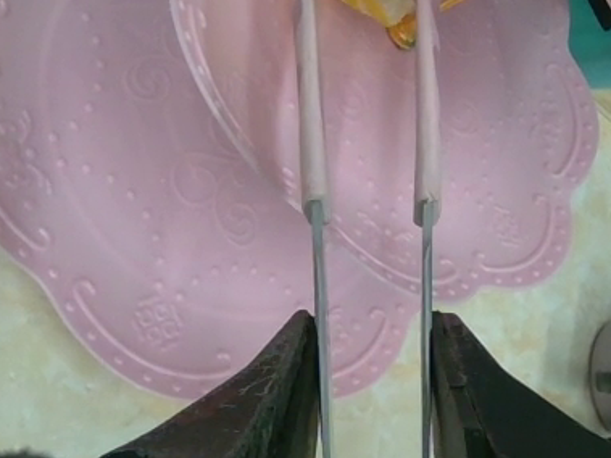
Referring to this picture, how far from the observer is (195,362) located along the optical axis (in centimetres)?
28.6

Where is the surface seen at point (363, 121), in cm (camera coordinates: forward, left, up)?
(22.9, -2.0, 3.5)

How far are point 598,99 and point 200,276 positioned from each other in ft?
1.188

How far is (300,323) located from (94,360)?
164mm

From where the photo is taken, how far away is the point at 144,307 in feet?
0.927

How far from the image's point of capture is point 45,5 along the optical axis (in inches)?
11.12

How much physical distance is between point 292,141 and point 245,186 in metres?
0.120

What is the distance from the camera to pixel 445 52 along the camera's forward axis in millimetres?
259

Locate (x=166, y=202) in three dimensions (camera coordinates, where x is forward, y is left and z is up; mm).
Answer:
(300, 56, 11)

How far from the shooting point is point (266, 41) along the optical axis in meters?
0.210

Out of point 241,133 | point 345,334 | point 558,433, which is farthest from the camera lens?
point 345,334

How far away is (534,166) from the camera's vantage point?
10.86 inches

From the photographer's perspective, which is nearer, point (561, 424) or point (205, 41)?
point (561, 424)

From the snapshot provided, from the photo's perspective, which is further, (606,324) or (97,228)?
(606,324)

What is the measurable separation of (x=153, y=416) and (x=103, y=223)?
3.10 inches

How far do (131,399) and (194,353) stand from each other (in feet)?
0.094

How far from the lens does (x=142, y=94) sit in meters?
0.301

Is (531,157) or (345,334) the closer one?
(531,157)

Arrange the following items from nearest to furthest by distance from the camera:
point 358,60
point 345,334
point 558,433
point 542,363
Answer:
point 558,433, point 358,60, point 345,334, point 542,363

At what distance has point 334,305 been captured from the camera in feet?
1.108

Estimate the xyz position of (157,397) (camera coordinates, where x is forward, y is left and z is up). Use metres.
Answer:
(0.287, 0.058, -0.067)

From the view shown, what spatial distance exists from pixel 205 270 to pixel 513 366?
214 millimetres

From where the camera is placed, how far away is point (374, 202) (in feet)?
0.729
